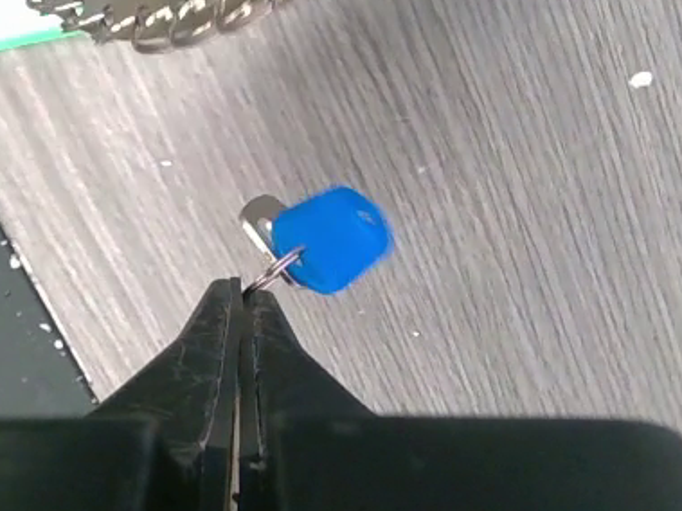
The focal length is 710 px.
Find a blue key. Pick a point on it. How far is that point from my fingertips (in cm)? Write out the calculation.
Where the fingertips would meet: at (239, 302), depth ~ 14.9 cm
Blue key: at (341, 231), depth ~ 14.9 cm
Ahead = object depth - fingertip depth = 14.9 - 14.9 = 0.0 cm
Right of the fingertips ~ 2.1 cm
Down from the fingertips ~ -1.5 cm
Straight-line distance = sqrt(ahead**2 + right**2 + down**2) = sqrt(0.0**2 + 2.1**2 + (-1.5)**2) = 2.6 cm
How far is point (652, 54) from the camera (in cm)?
18.8
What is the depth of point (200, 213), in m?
0.21
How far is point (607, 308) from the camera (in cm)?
21.1
